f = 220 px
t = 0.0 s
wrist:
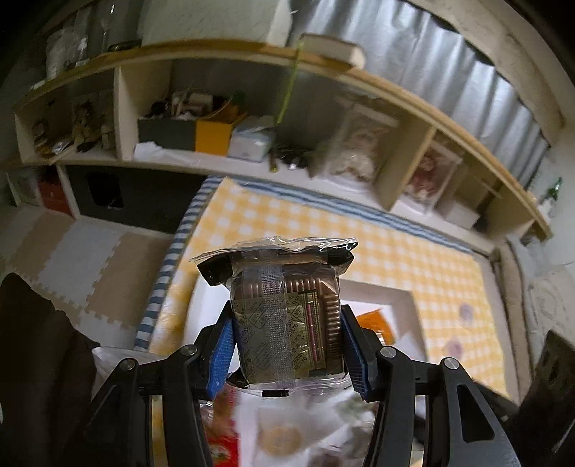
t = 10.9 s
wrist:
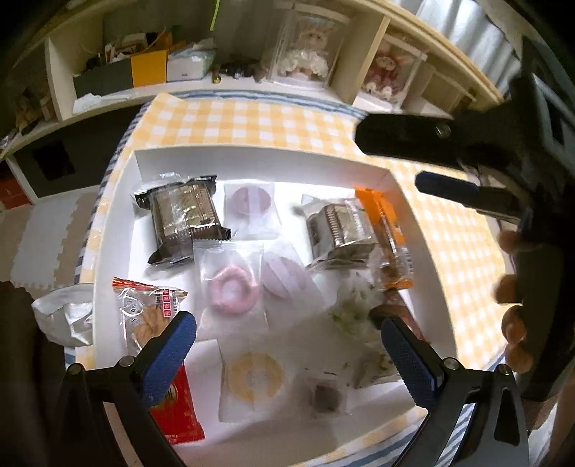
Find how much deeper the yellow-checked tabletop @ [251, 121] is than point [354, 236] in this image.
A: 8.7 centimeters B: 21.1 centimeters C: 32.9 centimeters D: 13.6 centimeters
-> A: 8.7 centimeters
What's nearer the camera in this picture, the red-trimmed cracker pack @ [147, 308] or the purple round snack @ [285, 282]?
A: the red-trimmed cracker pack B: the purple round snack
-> A: the red-trimmed cracker pack
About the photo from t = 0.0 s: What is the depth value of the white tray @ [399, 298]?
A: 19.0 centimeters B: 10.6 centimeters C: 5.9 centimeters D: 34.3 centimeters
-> D: 34.3 centimeters
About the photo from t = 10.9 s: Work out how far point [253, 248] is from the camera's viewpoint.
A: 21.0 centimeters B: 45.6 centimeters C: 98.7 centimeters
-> A: 21.0 centimeters
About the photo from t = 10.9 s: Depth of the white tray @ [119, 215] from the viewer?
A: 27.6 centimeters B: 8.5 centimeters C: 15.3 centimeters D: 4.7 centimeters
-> C: 15.3 centimeters
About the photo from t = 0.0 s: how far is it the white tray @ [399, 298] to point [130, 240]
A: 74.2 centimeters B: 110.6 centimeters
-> A: 74.2 centimeters
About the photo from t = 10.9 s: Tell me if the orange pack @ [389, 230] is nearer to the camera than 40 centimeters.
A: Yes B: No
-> A: Yes
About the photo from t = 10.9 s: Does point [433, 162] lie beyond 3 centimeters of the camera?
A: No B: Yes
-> B: Yes
